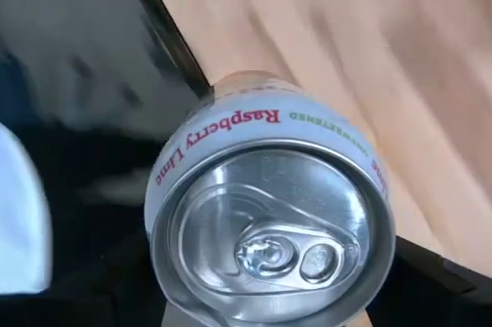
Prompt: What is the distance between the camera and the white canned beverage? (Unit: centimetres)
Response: Close to 7.4 centimetres.

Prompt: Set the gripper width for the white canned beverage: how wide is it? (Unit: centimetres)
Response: Somewhere near 6.6 centimetres.

